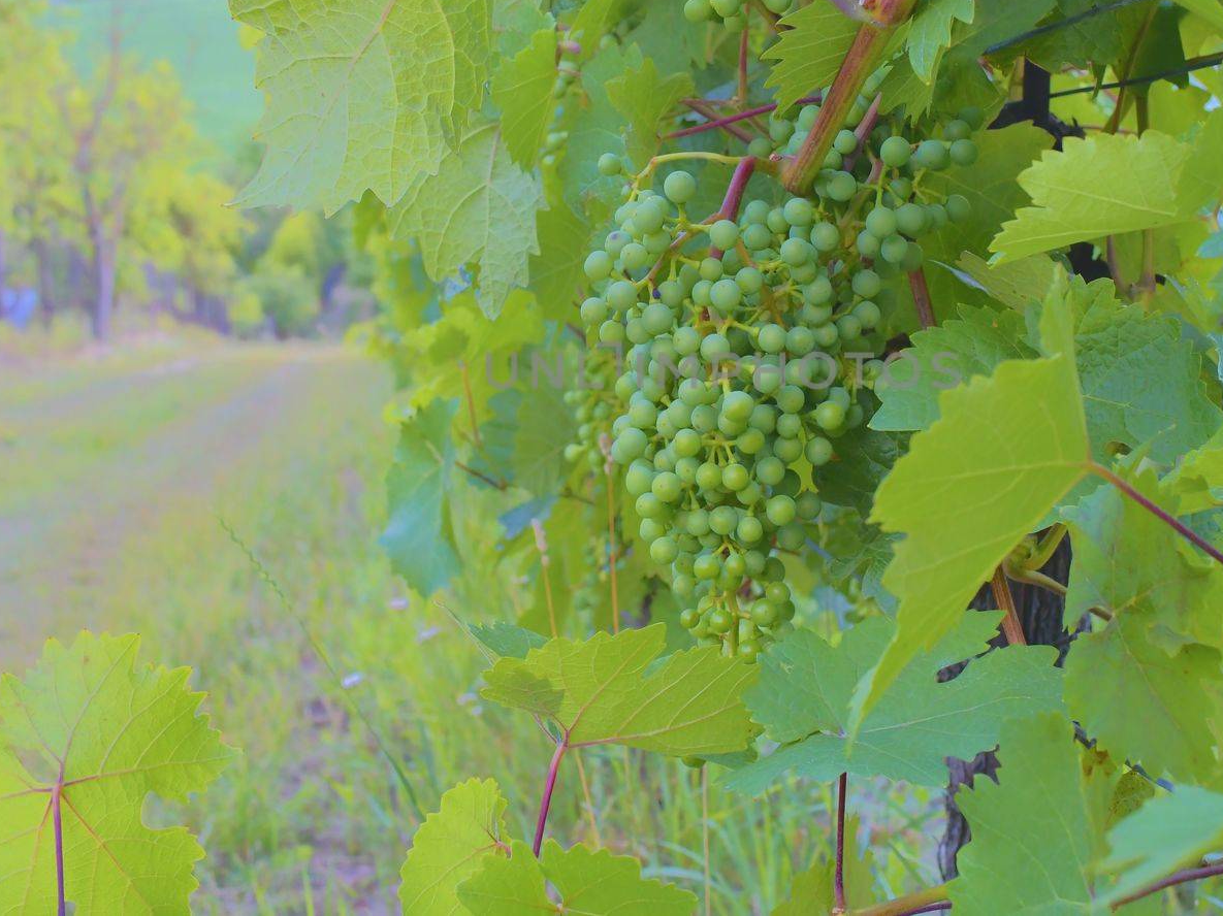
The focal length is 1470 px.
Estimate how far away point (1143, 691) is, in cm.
45.9
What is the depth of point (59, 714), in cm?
59.6
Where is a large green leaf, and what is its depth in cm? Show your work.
Location: (977, 487)
Edge pixels: (862, 709), (1066, 296)
Span in pixels = sqrt((1066 - 862)^2 + (709 - 296)^2) = 461 px
Physical span: about 11.7 cm
Distance = focal length * physical span / span in pixels = 1470 * 11.7 / 461 = 37.3 cm
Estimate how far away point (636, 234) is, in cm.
56.3
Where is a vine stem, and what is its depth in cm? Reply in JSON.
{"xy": [1189, 535], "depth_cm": 40.4}
